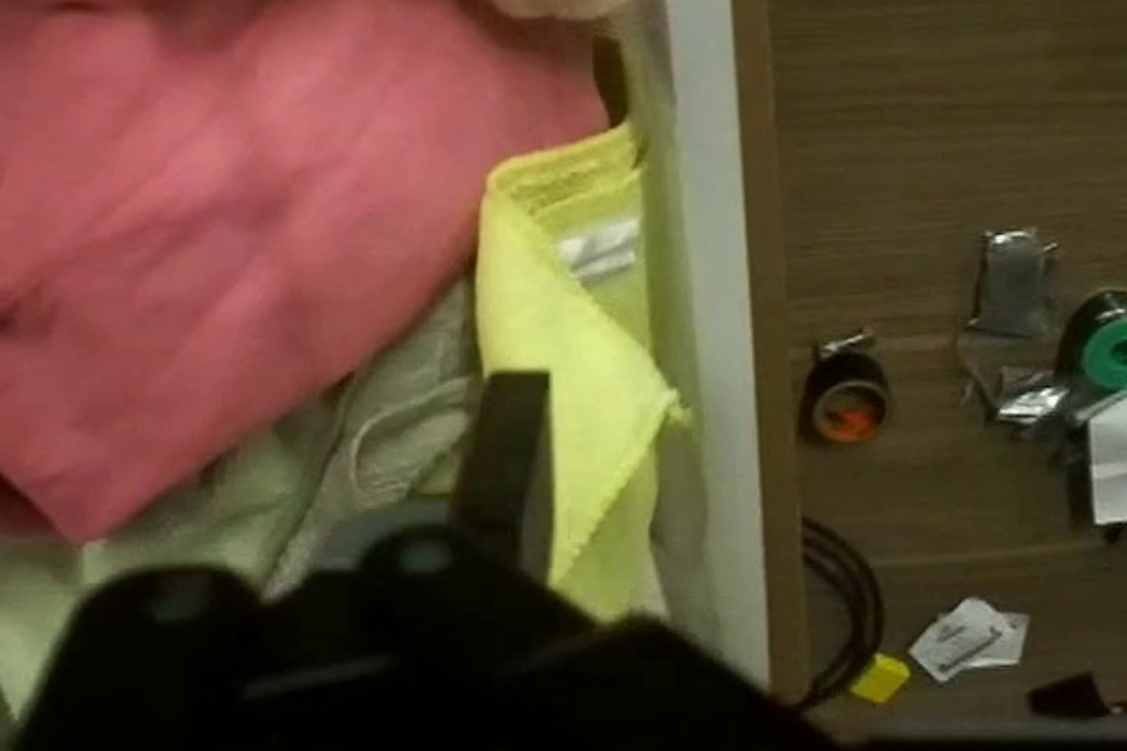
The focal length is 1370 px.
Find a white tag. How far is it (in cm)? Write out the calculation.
Position in the image: (969, 628)
Endpoints: (920, 666), (995, 611)
Span in the image = sqrt((995 - 920)^2 + (666 - 611)^2) = 93 px
Actual span ≈ 6.4 cm
Depth = focal length * actual span / span in the image = 1370 * 6.4 / 93 = 94.3 cm
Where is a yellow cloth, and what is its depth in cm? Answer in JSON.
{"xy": [563, 325], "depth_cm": 31.5}
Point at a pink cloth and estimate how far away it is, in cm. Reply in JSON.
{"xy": [149, 222], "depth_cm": 29.1}
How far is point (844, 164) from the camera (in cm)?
71.8
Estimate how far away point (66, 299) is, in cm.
29.0
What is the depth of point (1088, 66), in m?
0.697
